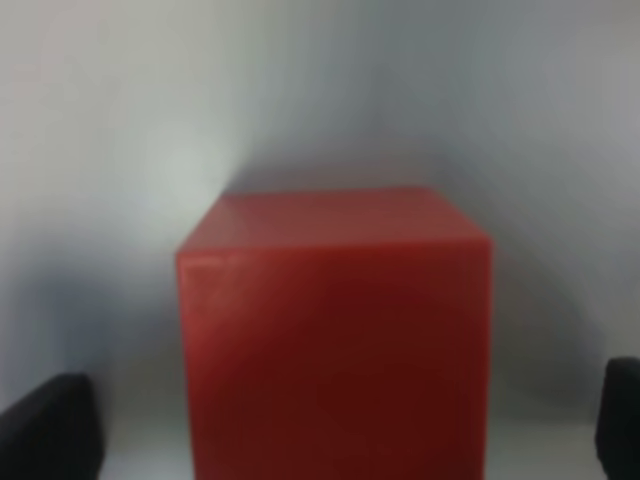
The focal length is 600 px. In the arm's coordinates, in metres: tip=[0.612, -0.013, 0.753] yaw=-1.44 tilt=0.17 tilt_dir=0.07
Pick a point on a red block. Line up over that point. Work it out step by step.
Red block: pixel (334, 336)
Spot straight below the gripper: (341, 398)
Offset right in the picture: about -0.003 m
Offset up in the picture: about 0.024 m
Picture right, in the arm's axes = (cos(yaw), sin(yaw)) = (cos(-1.44), sin(-1.44)) = (0.130, -0.991)
Picture up, in the arm's axes = (-sin(yaw), cos(yaw)) = (0.991, 0.130)
Move = offset right * picture right + offset up * picture up = -0.003 * (0.130, -0.991) + 0.024 * (0.991, 0.130) = (0.023, 0.006) m
Target = tip + move = (0.612, -0.013) + (0.023, 0.006) = (0.635, -0.007) m
Length of the move = sqrt(0.023^2 + 0.006^2) = 0.024 m
Already lined up (within 0.02 m)? 0.024 >= 0.02, so no
